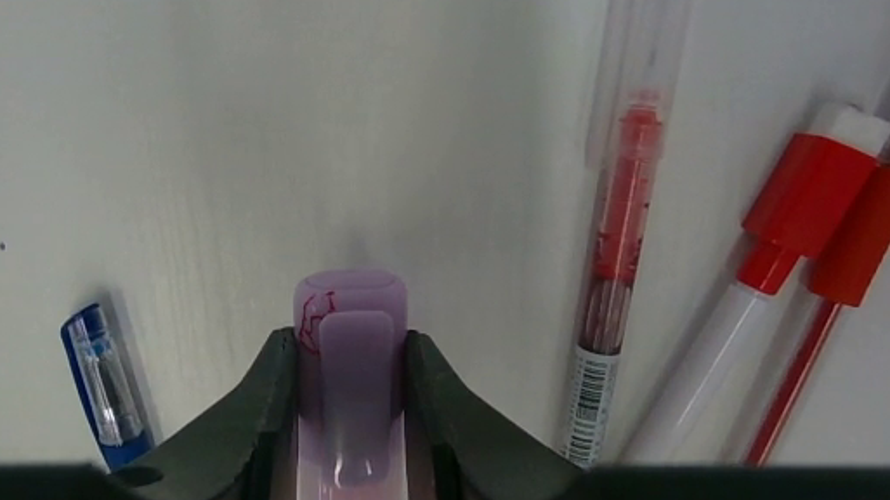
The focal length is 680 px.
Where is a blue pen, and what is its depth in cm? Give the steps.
Position in the image: (106, 394)
Endpoints: (80, 395), (125, 378)
Span in pixels = √((125 - 80)² + (395 - 378)²) = 48 px
True span ≈ 1.2 cm
Distance from the camera = focal length · true span / span in pixels = 680 · 1.2 / 48 = 17.0 cm
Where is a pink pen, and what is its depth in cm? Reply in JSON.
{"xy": [349, 311], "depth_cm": 13.6}
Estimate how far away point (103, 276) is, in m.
0.17
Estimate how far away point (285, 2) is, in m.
0.15
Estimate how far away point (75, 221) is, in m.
0.17
